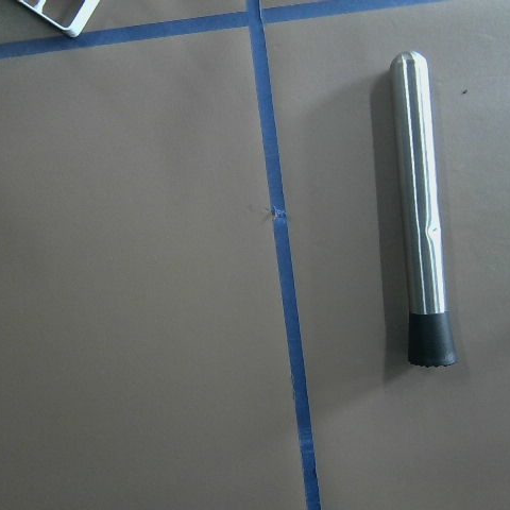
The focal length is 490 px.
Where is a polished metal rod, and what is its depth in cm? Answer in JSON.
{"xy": [431, 344], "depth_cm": 32.9}
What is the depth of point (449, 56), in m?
0.337
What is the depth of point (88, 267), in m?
0.348
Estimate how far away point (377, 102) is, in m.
0.339
